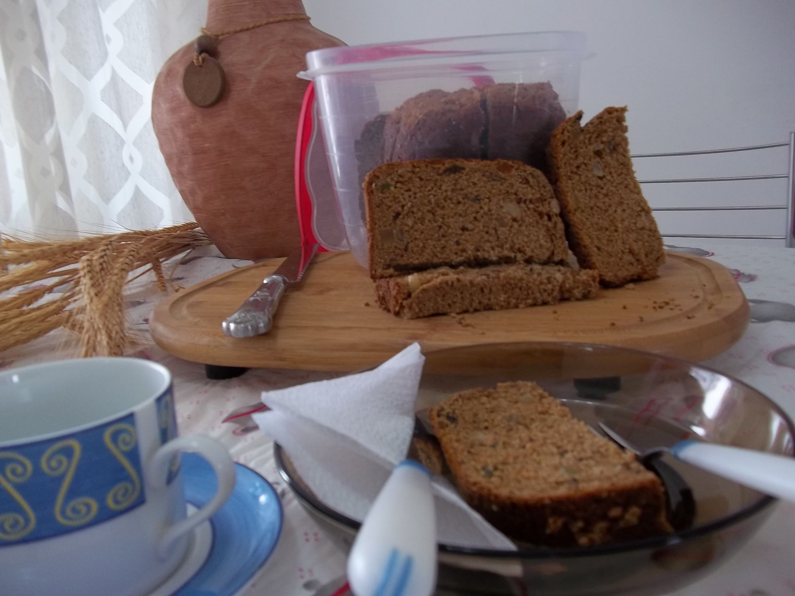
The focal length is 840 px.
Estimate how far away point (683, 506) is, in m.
0.34
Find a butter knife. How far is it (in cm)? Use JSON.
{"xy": [268, 296], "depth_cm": 59.2}
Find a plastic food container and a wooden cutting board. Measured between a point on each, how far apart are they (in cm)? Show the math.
Plastic food container: at (423, 117), depth ≈ 62.1 cm
Wooden cutting board: at (374, 333), depth ≈ 53.8 cm
Offset in the image plane ≈ 16.0 cm
Depth offset = 62.1 - 53.8 = 8.3 cm
Total distance = √(offset in the image plane² + depth offset²) = √(16.0² + 8.3²) = 18.0 cm
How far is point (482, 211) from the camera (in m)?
0.64
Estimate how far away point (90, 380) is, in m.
0.38
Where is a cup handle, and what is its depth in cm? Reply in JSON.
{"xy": [213, 460], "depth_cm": 34.0}
